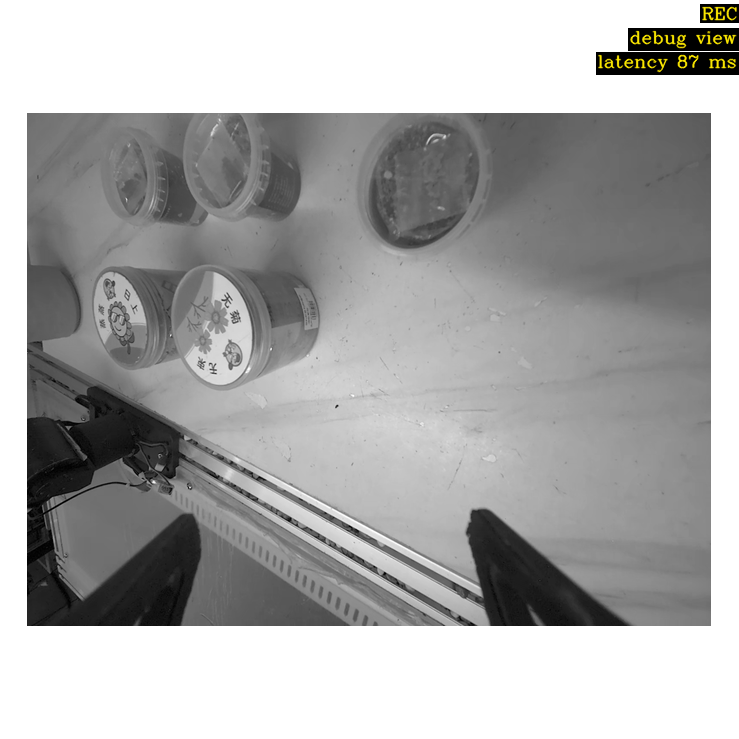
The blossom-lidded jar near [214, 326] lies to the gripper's left.
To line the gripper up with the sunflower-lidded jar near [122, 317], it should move 183 millimeters left and 10 millimeters up.
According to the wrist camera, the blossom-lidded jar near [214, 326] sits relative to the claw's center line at 20 millimeters up.
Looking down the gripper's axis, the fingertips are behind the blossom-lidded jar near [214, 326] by 128 millimeters.
